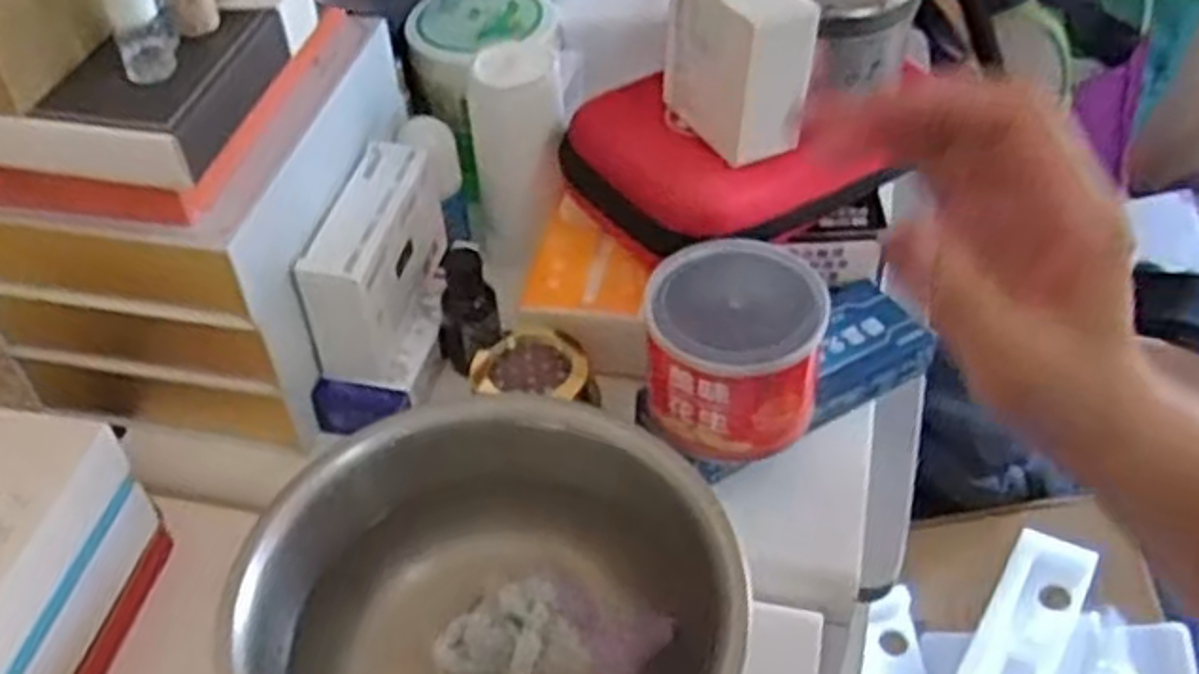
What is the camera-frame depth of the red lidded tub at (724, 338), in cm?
54.5
